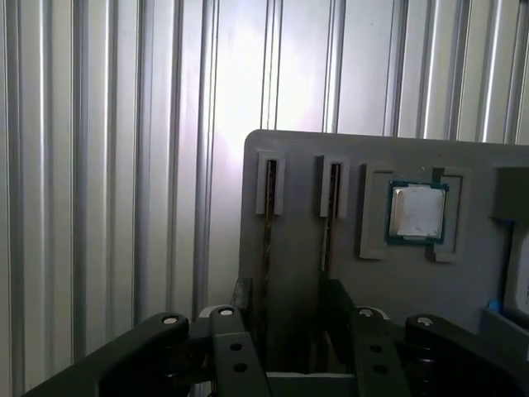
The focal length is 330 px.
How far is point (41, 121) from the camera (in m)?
0.202
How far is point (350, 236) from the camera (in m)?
0.203
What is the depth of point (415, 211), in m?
0.192
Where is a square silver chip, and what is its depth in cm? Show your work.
Pixel: (417, 204)
Edges: (415, 239), (419, 184)
Span in the image = sqrt((419 - 415)**2 + (239 - 184)**2) = 55 px
Actual span ~ 3.2 cm
Distance from the camera = focal length * actual span / span in the image = 330 * 3.2 / 55 = 19.2 cm
